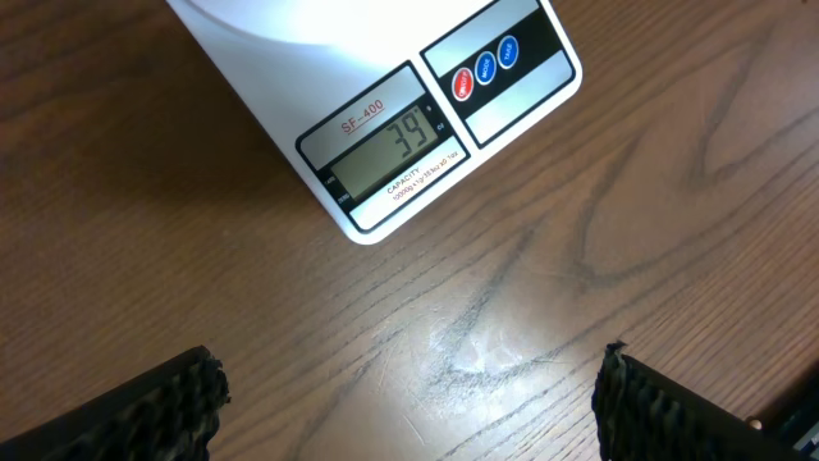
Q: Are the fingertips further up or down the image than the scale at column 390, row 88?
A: In the image, the fingertips appear further down.
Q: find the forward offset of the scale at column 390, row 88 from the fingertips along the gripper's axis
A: 13.5 cm ahead.
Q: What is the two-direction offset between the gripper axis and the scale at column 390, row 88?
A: Move 1.0 cm to the left and 4.6 cm up.
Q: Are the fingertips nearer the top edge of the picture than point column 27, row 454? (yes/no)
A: Yes.
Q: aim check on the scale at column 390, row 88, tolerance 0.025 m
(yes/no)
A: No.
